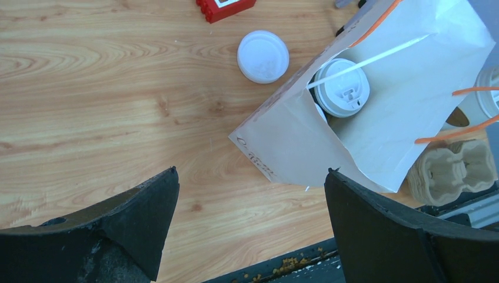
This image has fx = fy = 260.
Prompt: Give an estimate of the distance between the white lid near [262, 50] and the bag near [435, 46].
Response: Around 0.257 metres, point to point.

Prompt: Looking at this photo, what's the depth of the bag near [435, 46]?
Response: That's 0.293 metres.

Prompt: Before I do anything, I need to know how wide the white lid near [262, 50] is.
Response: The white lid near [262, 50]: about 0.094 metres.

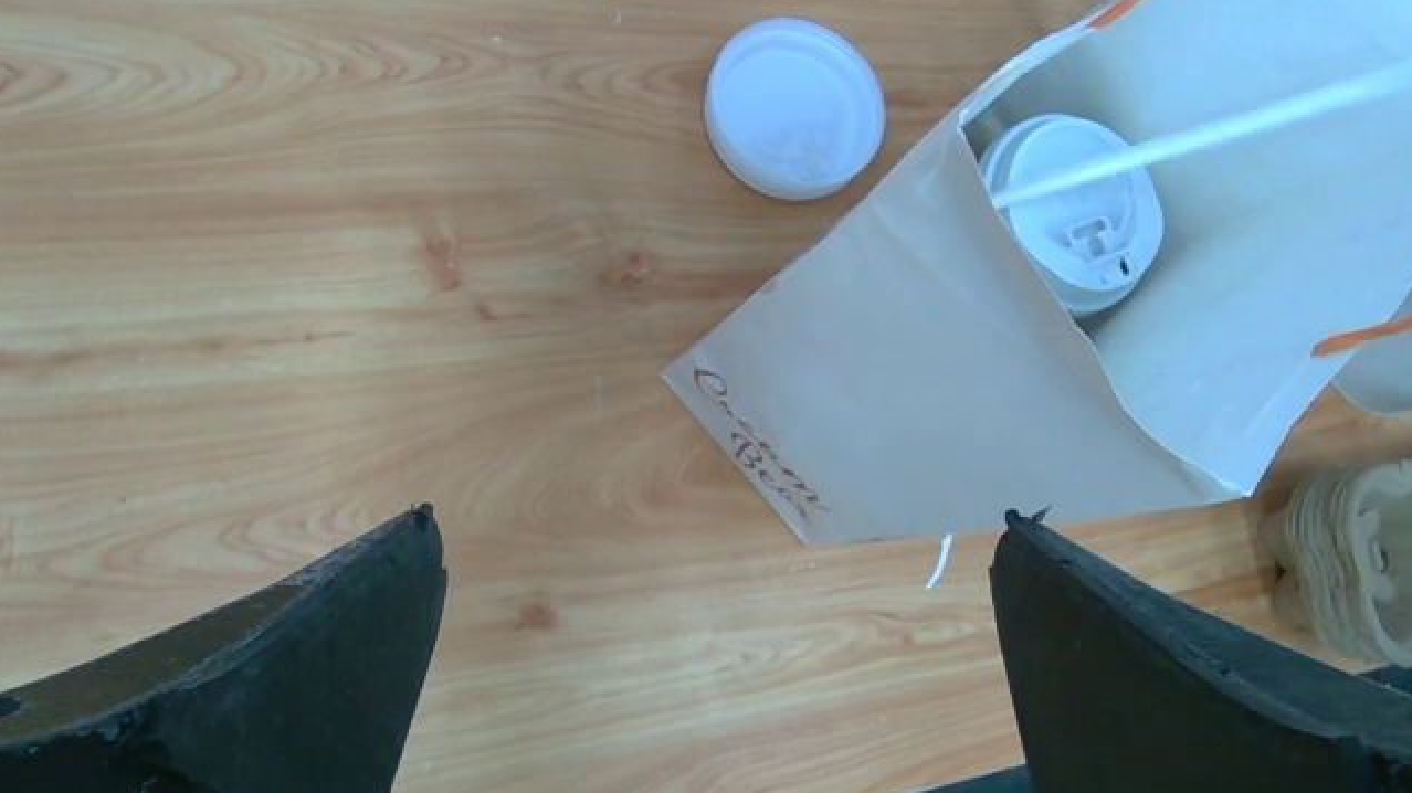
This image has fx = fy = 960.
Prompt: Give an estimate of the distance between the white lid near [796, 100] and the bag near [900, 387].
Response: Around 0.243 metres, point to point.

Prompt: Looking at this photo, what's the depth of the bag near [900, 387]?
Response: That's 0.301 metres.

